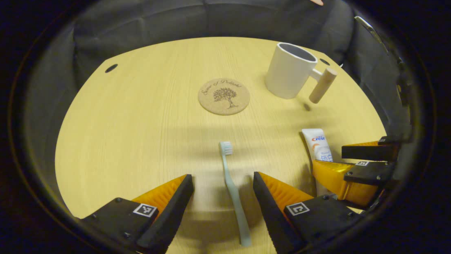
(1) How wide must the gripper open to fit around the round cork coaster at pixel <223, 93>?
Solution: about 80 millimeters
